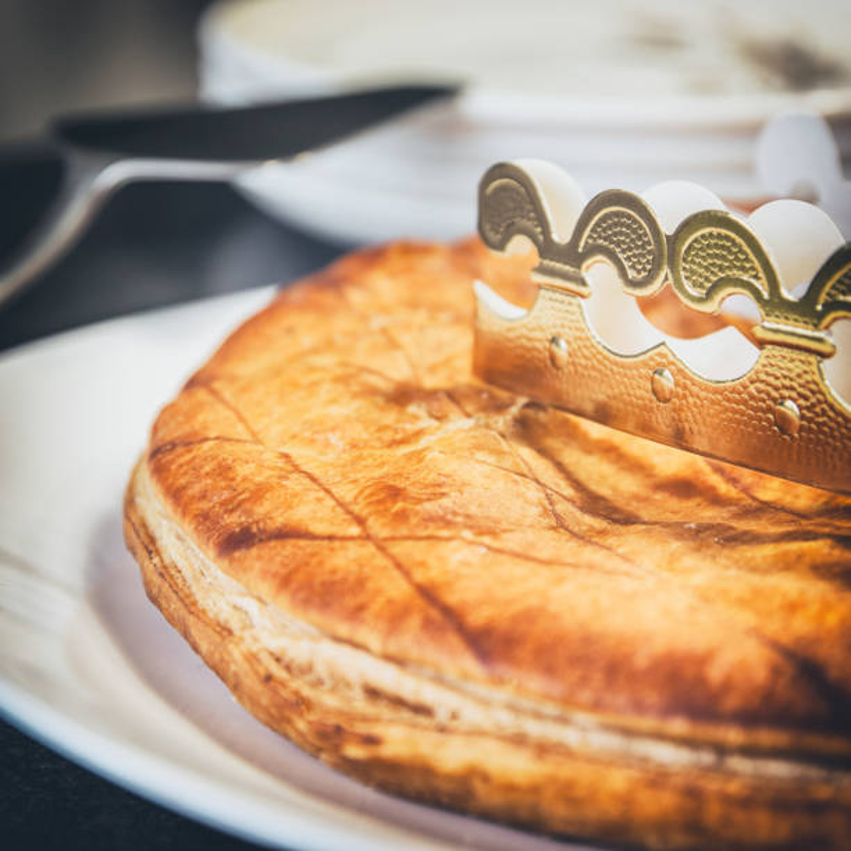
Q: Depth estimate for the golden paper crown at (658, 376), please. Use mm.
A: 494 mm
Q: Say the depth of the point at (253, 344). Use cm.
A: 59.4 cm
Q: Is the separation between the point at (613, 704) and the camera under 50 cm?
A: yes
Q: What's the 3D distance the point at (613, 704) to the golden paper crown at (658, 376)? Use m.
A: 0.120 m
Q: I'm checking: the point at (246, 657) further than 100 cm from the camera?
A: no
